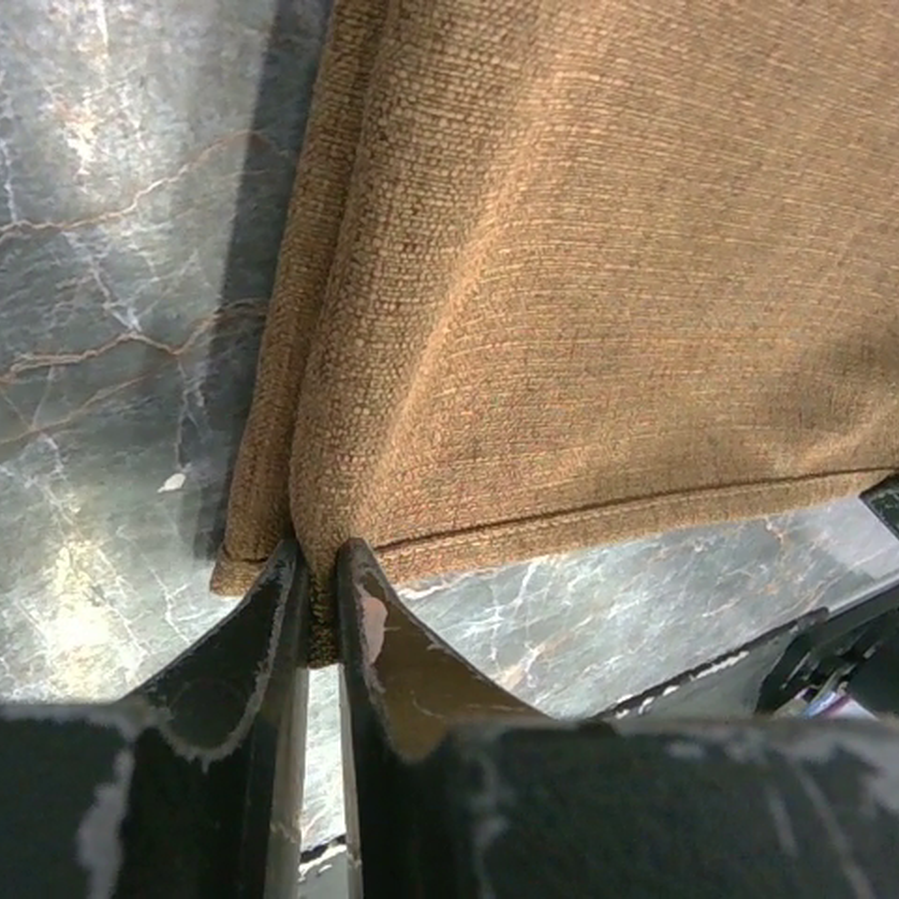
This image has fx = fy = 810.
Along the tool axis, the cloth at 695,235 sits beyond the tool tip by 2.5 in.
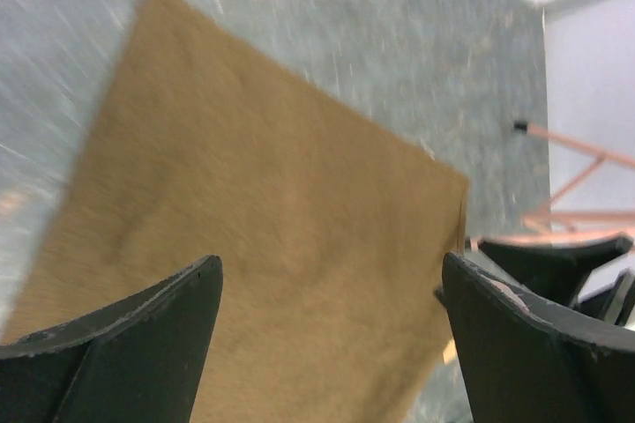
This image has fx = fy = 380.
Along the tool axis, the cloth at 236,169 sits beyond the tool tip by 6.9 in.
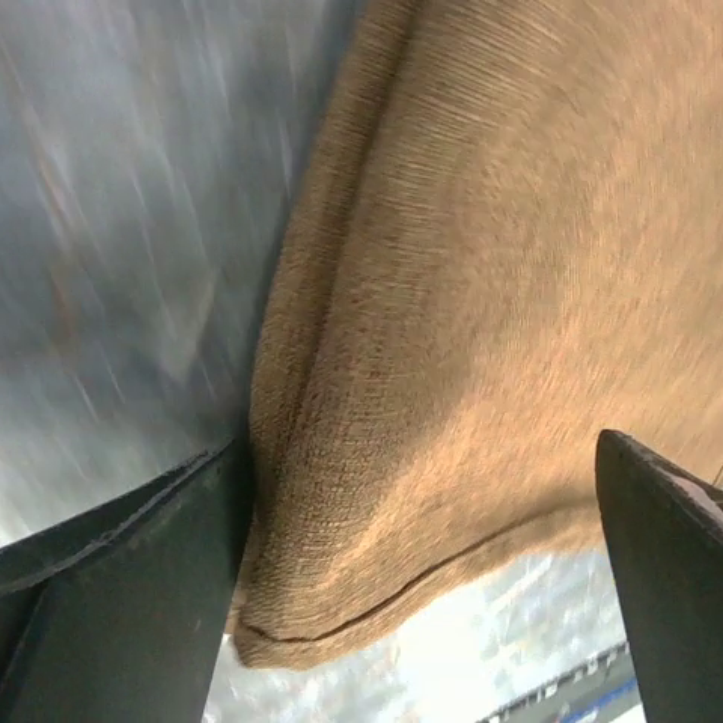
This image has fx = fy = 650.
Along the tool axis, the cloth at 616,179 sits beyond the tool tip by 2.1 in.
